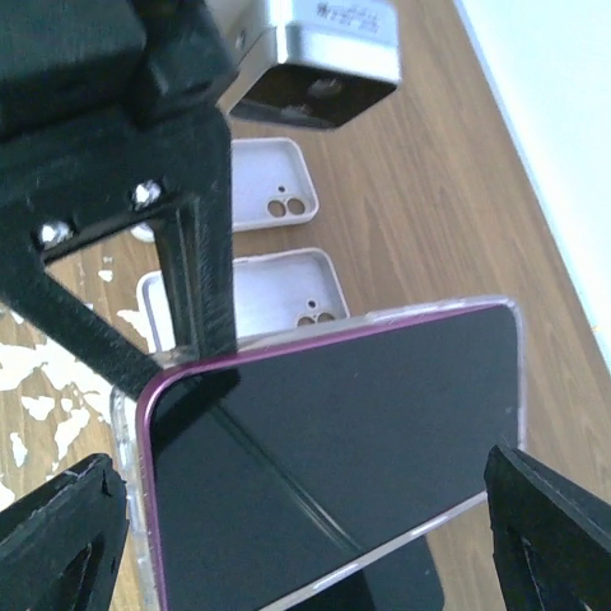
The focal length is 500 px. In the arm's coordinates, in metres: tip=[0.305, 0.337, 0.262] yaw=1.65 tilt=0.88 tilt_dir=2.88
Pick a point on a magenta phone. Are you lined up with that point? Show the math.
Magenta phone: at (299, 458)
Going straight down, the gripper lands at: (250, 482)
Offset right in the image: about 0.016 m
Offset up in the image: about 0.007 m
Image right, in the arm's axes = (cos(yaw), sin(yaw)) = (cos(1.65), sin(1.65)) = (-0.079, 0.997)
Image up, in the arm's axes = (-sin(yaw), cos(yaw)) = (-0.997, -0.079)
Move = offset right * image right + offset up * image up = 0.016 * (-0.079, 0.997) + 0.007 * (-0.997, -0.079) = (-0.008, 0.015) m
Goal = tip + move = (0.305, 0.337) + (-0.008, 0.015) = (0.297, 0.352) m
Distance to move = sqrt((-0.008)^2 + 0.015^2) = 0.017 m
Lined up (within 0.02 m)? 0.017 < 0.02, so yes
